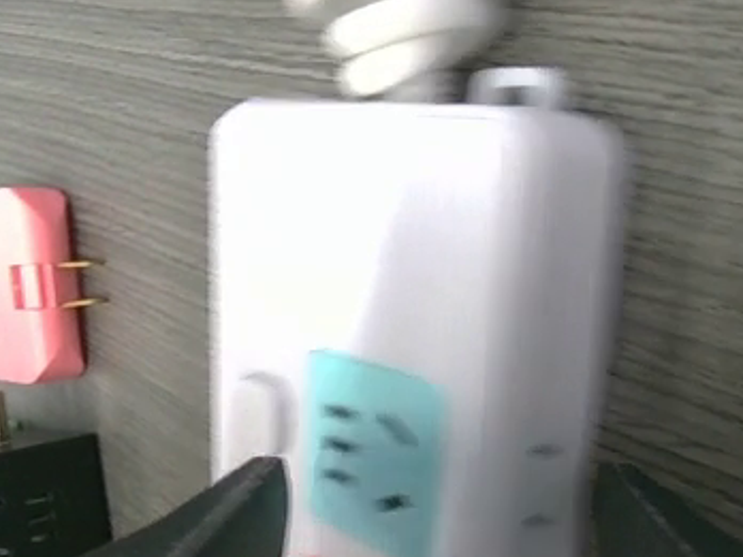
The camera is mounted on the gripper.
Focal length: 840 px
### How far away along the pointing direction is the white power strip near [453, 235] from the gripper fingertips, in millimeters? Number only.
19

